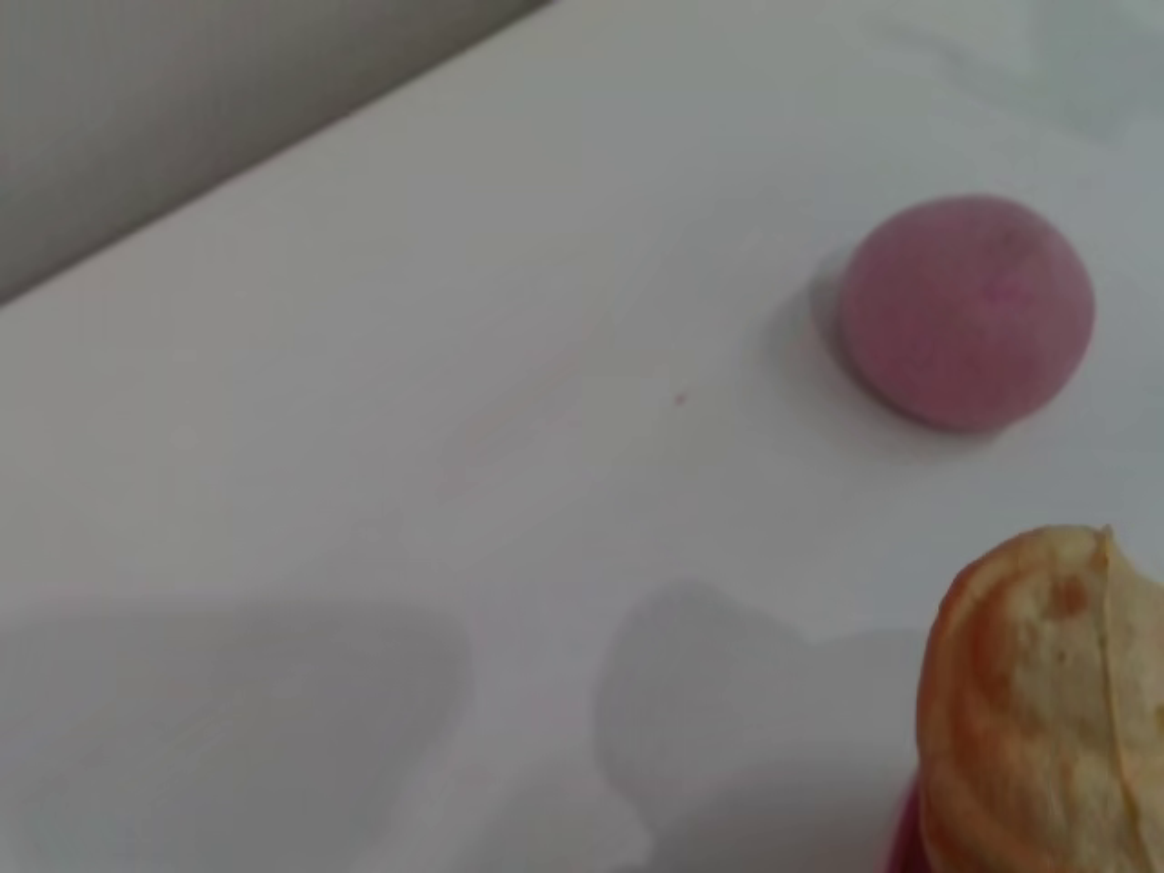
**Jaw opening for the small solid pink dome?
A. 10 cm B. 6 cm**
B

